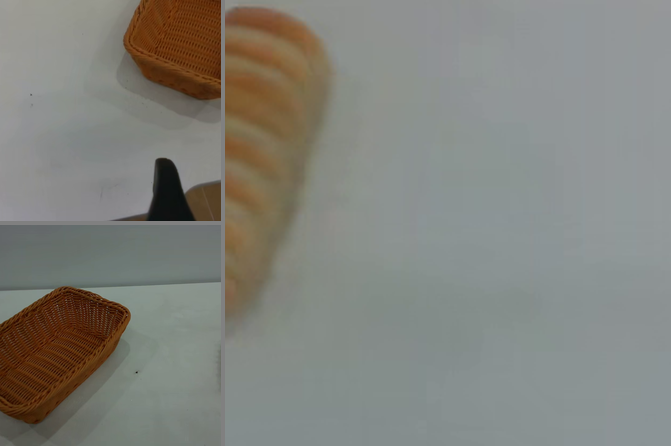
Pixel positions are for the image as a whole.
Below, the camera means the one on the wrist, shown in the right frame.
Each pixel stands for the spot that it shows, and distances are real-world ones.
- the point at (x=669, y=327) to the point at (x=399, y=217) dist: 112 millimeters
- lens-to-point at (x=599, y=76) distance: 582 millimeters
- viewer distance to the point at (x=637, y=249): 530 millimeters
